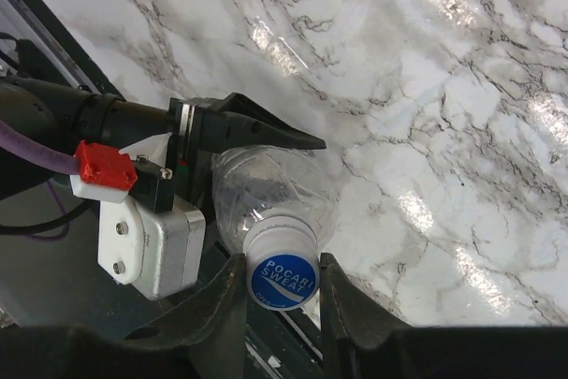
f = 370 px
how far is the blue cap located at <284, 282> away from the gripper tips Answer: ~1.2 centimeters
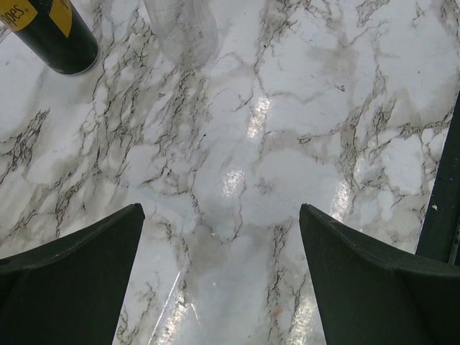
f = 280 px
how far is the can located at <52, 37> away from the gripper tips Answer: ~22.8 centimeters
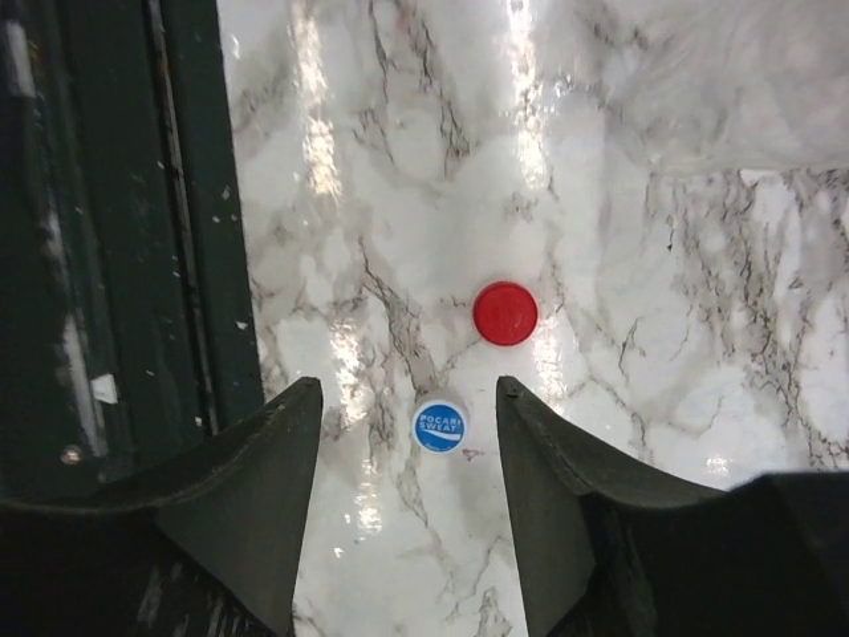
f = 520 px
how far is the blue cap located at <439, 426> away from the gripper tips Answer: ~11.7 centimeters
